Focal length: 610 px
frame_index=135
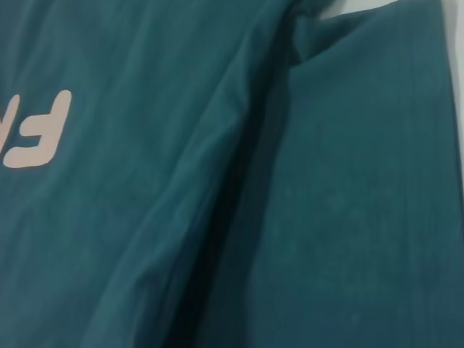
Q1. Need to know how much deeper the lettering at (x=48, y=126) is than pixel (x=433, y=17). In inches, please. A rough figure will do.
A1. 3 in

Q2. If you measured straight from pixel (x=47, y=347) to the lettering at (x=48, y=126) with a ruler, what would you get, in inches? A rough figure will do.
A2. 5 in

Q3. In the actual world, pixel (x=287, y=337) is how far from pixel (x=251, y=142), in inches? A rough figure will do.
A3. 4 in

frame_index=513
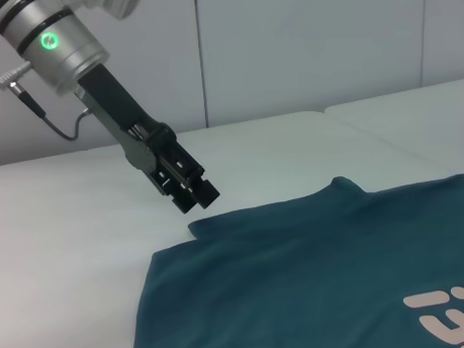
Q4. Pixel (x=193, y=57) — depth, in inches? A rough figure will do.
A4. 35 in

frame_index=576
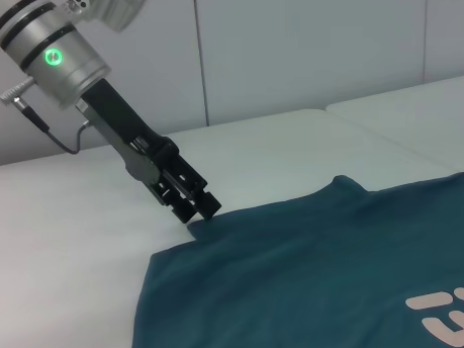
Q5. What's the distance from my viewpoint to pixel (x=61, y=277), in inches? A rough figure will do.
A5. 21 in

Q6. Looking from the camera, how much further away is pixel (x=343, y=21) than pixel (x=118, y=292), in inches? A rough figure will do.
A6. 17 in

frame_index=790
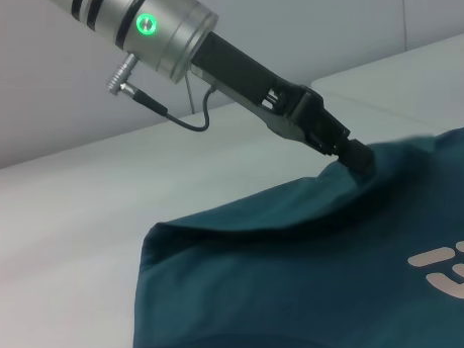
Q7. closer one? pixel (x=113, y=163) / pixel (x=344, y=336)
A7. Pixel (x=344, y=336)

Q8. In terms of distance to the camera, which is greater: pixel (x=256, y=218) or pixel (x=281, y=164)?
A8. Pixel (x=281, y=164)

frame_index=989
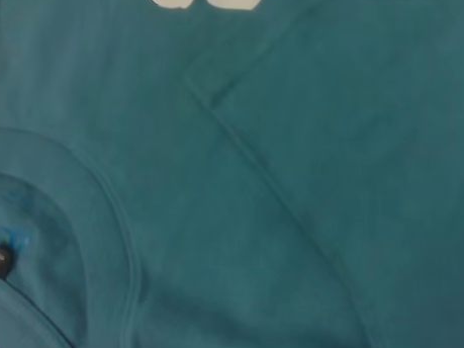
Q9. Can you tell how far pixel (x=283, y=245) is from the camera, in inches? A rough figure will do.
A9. 10 in

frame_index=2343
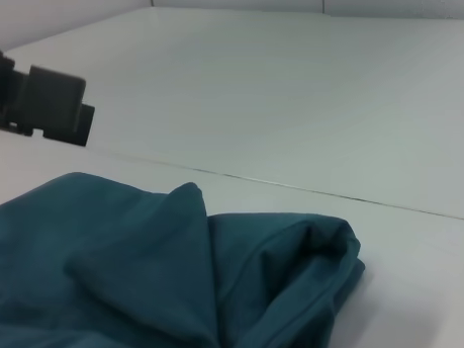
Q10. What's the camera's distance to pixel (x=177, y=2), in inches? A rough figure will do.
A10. 48 in

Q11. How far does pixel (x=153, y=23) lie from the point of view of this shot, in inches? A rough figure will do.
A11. 44 in

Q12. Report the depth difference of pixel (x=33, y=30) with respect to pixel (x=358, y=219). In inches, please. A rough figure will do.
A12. 25 in

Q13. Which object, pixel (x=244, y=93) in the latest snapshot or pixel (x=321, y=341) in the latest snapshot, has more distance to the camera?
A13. Pixel (x=244, y=93) in the latest snapshot

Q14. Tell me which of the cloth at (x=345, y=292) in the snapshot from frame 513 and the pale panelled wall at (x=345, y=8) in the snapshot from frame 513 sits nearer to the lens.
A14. The cloth

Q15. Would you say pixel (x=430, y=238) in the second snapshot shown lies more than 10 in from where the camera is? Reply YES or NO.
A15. YES

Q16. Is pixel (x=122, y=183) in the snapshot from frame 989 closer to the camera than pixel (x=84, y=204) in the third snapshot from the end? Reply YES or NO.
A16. YES

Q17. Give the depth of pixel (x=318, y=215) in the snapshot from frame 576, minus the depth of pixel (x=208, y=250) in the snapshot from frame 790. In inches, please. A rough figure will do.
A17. 3 in

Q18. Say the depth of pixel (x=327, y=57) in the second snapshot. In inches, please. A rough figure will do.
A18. 38 in

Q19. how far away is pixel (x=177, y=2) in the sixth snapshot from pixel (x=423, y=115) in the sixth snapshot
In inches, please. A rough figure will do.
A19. 30 in

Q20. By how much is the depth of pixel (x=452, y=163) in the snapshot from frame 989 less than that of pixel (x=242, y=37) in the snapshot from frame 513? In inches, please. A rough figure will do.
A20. 26 in

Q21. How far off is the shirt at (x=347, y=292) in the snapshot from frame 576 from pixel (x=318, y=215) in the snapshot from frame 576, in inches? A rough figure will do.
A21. 5 in

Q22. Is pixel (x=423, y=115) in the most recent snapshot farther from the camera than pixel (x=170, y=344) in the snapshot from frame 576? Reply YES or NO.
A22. YES

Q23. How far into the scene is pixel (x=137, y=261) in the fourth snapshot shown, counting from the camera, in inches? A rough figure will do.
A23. 20 in

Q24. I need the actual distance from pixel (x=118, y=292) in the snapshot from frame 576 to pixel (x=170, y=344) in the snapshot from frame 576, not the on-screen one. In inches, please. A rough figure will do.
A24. 4 in

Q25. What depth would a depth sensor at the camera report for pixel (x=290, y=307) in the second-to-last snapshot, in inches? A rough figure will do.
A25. 10 in

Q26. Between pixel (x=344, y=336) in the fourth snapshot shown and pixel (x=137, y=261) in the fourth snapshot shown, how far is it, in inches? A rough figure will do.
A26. 8 in

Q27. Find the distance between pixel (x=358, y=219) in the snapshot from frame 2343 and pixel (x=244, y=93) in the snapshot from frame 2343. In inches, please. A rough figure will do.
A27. 13 in

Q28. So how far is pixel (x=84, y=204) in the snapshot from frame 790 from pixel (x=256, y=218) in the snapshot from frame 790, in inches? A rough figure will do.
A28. 8 in

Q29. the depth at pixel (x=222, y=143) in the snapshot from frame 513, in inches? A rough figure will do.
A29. 33 in

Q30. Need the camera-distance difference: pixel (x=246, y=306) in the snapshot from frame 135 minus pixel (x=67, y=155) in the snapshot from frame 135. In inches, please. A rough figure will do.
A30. -3 in

